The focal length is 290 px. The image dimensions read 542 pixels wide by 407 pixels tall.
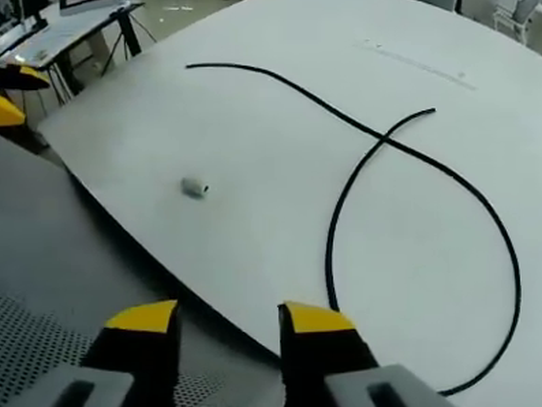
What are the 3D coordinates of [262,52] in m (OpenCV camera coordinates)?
(-0.011, -0.306, 0.530)

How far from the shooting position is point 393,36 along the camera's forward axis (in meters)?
0.568

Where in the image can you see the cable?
(384,141)

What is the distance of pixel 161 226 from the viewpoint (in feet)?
1.014

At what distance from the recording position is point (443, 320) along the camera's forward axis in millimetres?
230

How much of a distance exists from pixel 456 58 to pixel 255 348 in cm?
70.5

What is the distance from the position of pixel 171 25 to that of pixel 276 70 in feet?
10.153

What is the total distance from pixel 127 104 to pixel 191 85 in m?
0.126

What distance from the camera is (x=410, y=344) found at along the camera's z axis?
222 mm

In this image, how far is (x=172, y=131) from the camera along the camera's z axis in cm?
40.2

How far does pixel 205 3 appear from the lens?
3145mm

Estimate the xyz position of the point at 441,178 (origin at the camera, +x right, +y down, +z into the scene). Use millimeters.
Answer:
(222, -27, 325)

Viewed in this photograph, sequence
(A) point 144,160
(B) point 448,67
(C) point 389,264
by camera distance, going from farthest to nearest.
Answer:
(B) point 448,67, (A) point 144,160, (C) point 389,264

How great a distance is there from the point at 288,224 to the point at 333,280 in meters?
0.077

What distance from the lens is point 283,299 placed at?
25.8 centimetres

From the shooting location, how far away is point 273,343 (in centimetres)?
23.4

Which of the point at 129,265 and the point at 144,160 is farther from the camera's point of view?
the point at 144,160

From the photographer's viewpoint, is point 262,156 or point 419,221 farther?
point 262,156
